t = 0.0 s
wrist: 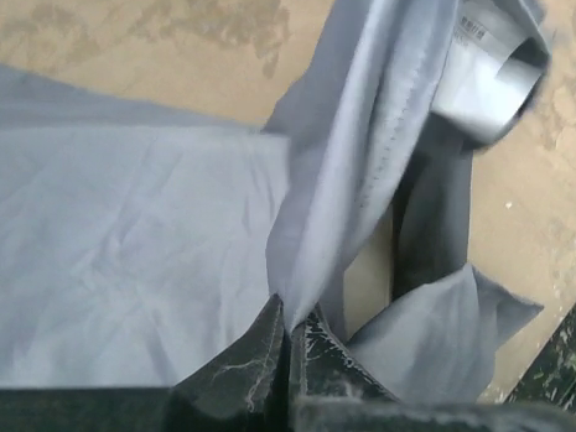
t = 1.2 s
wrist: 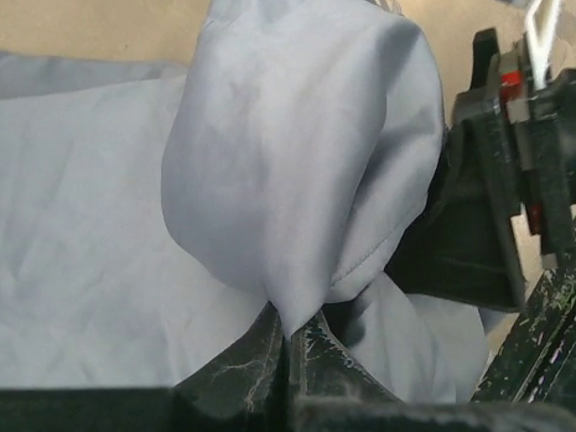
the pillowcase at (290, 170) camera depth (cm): 14.5
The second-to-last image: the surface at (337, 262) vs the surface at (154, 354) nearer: surface at (337, 262)
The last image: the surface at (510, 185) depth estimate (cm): 18.1
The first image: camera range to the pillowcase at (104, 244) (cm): 36.1
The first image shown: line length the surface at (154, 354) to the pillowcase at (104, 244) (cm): 8.9
